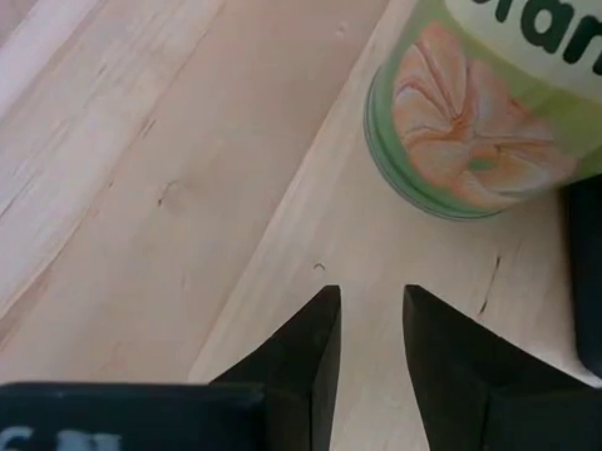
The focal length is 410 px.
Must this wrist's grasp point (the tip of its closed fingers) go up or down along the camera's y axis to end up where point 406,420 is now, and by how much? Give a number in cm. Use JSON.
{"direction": "down", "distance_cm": 3.9}

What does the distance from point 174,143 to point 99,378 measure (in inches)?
2.72

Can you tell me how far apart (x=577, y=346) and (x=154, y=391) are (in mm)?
142

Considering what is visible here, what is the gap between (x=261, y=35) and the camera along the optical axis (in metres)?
0.135

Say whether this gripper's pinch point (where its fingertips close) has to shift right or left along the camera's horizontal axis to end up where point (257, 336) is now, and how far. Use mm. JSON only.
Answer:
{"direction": "left", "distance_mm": 31}

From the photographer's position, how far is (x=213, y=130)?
0.418ft

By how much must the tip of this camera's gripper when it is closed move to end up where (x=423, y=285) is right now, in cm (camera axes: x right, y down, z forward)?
(2.0, -0.1, 1.9)

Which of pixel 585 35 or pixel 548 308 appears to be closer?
pixel 585 35

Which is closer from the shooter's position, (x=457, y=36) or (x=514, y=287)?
(x=457, y=36)

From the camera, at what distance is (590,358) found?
0.124 metres

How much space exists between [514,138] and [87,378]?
12.3cm

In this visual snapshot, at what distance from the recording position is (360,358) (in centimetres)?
12.1

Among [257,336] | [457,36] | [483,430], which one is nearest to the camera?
[483,430]

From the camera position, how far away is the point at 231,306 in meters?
0.119

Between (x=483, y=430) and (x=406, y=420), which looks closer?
(x=483, y=430)

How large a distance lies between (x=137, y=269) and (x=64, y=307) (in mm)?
21

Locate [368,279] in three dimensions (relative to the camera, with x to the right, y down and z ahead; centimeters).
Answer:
(2.1, 1.7, 12.5)

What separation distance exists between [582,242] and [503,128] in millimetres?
69

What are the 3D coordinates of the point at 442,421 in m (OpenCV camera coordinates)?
(0.027, 0.037, 0.075)

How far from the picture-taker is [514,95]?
0.259 ft

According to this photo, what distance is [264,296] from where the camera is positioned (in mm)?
120

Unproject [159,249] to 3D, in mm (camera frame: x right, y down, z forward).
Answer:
(-40, 7, 119)

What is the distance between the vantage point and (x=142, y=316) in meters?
0.116

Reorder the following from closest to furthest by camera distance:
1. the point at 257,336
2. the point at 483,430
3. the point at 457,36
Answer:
the point at 483,430, the point at 457,36, the point at 257,336

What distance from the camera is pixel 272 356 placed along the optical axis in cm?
6.7

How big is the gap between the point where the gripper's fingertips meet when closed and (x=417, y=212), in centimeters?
3.9

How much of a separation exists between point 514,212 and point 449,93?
0.211 feet
